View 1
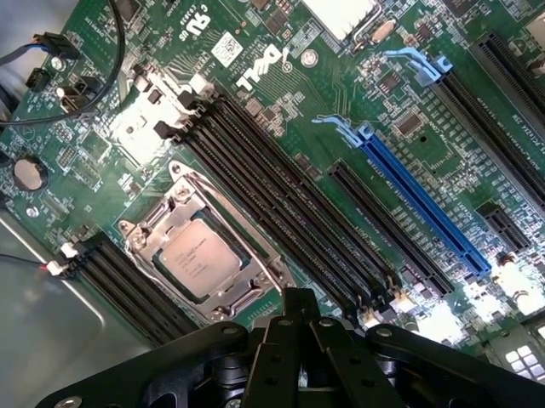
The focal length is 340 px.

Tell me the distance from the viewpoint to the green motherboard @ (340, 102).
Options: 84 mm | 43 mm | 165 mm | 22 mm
165 mm
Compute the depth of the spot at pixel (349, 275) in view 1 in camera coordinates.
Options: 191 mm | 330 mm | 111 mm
191 mm
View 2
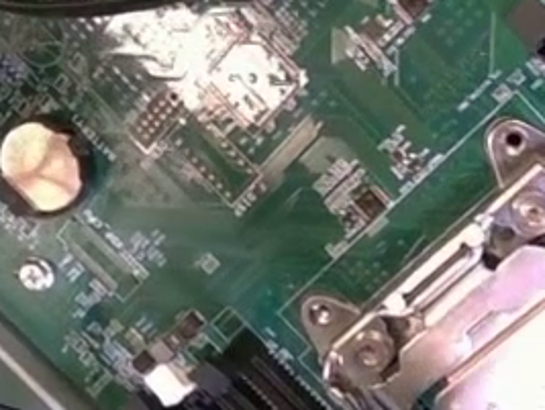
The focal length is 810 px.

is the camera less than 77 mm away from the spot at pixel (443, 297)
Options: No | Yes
No
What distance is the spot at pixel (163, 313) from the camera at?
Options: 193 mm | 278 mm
193 mm
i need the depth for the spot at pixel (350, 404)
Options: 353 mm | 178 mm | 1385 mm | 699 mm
178 mm
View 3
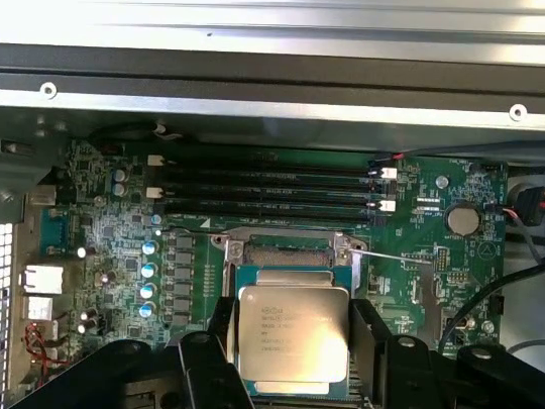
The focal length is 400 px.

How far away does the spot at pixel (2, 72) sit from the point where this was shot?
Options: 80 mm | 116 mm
116 mm
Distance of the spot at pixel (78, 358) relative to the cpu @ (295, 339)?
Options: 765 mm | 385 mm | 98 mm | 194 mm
194 mm
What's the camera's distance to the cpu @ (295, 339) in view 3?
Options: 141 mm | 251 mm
141 mm
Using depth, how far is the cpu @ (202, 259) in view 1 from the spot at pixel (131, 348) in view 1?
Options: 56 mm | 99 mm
99 mm
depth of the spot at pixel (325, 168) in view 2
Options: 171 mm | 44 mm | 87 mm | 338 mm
171 mm
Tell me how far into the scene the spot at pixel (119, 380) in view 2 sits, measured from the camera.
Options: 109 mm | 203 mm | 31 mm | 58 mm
203 mm
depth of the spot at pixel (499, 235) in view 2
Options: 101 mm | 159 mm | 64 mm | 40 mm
159 mm
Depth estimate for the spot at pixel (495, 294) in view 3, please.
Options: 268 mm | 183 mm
268 mm
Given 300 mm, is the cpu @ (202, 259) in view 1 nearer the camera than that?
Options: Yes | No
Yes
